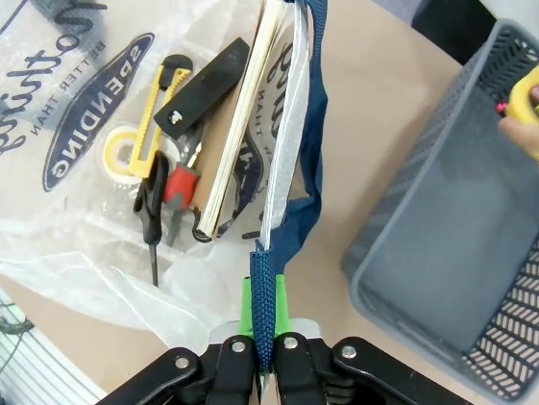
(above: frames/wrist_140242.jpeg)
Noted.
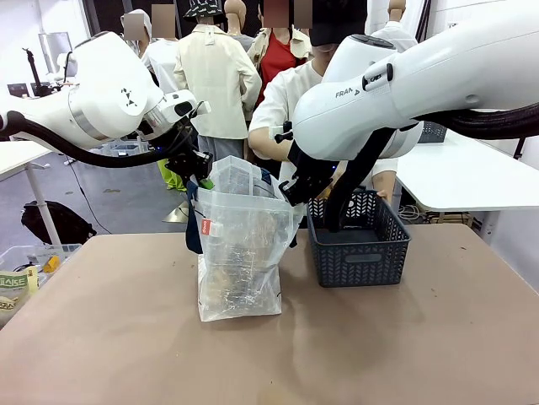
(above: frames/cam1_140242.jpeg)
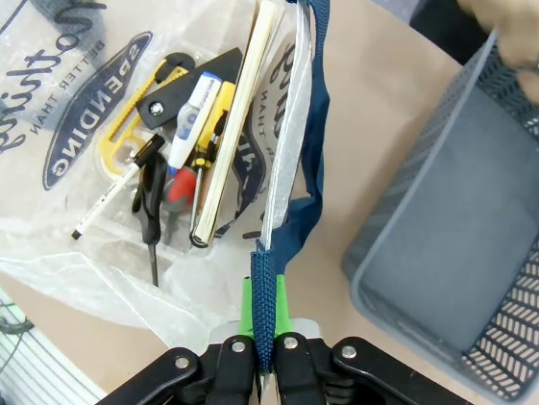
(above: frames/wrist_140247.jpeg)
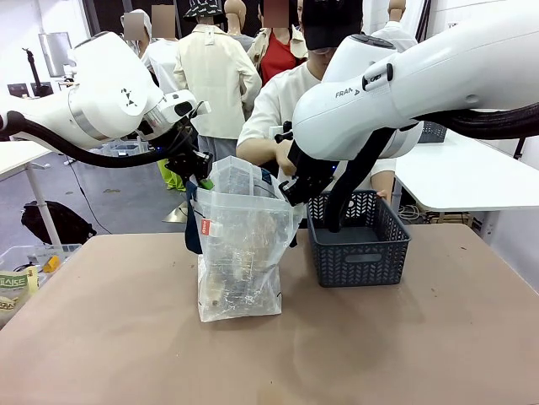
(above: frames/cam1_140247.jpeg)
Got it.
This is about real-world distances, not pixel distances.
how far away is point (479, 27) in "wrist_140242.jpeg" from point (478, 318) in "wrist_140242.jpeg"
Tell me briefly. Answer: Approximately 36.7 centimetres.
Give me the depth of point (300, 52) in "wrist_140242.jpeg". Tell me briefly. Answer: Somewhere near 11.2 centimetres.
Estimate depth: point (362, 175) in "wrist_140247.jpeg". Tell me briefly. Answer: Estimated at 36.7 centimetres.
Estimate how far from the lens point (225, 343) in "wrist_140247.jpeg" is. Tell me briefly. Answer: Estimated at 10.4 centimetres.
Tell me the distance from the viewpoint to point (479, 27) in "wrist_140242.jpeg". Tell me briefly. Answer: It's 35.7 centimetres away.
